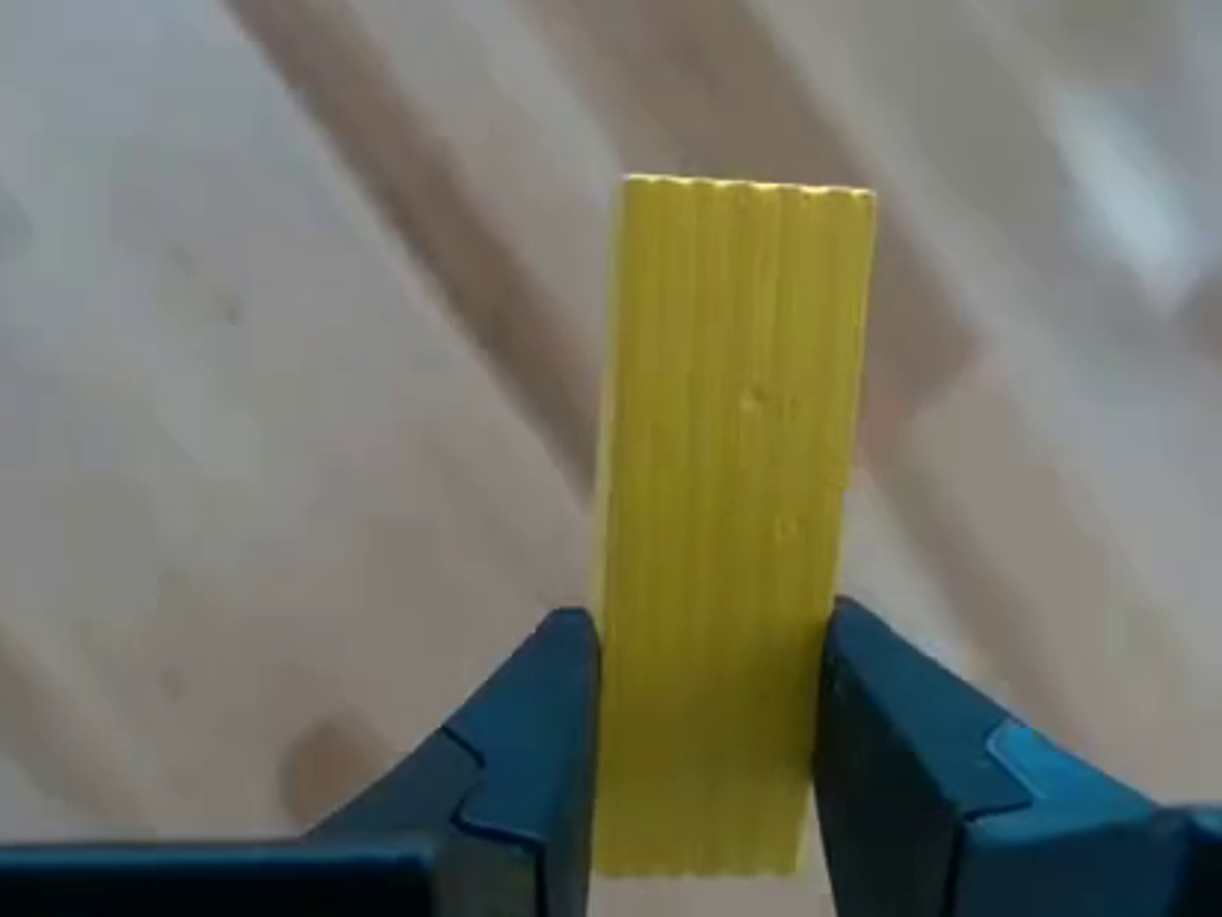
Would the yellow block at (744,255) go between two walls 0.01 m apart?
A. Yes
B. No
B
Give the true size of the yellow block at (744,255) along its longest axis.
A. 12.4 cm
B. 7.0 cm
B
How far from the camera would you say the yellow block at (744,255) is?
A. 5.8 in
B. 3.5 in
B
